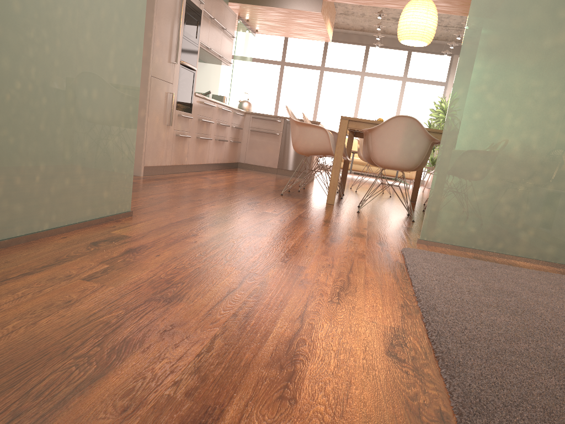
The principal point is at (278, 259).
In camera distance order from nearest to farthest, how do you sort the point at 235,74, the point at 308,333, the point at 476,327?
1. the point at 308,333
2. the point at 476,327
3. the point at 235,74

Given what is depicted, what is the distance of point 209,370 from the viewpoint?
1.04 metres

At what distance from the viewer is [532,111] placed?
2.86 meters

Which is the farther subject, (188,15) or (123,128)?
(188,15)

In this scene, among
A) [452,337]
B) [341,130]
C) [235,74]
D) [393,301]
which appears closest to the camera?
[452,337]

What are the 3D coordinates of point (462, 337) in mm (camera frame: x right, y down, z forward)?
(536, 227, 1422)

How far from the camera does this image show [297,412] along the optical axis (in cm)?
93

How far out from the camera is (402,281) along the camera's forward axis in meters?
2.08

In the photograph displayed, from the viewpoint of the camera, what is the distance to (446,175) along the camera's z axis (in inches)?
119

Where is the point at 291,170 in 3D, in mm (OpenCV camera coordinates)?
(194, -1412, 7780)

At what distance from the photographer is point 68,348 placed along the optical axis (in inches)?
41.1

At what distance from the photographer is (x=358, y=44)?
39.2 feet

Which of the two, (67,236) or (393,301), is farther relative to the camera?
(67,236)

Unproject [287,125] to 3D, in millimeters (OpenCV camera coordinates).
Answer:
(130, -2094, 7631)

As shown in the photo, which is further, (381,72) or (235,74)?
(381,72)

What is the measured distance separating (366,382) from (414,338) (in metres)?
0.38

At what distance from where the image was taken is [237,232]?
8.52 feet

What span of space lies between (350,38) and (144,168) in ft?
29.9

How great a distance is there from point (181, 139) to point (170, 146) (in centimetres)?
30

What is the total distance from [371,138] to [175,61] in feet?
6.94

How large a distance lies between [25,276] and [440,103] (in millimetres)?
10484

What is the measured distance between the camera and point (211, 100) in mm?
6004

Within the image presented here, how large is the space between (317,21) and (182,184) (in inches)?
218
